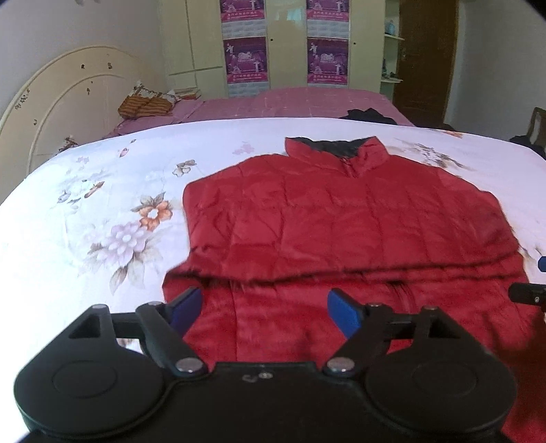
1. Of the two, the floral white bedspread at [100, 190] and the pink bed at [307, 100], which is closest to the camera? Reply in plain English.
Should be the floral white bedspread.
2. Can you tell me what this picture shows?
A black two-fingered gripper is held over a red quilted garment laid on a white floral bedspread, with cabinets and a doorway in the background.
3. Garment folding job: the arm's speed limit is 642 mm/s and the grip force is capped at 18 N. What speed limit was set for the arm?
642 mm/s
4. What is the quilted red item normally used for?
Keeping a person warm
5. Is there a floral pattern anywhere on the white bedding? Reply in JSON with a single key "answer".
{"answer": "yes"}
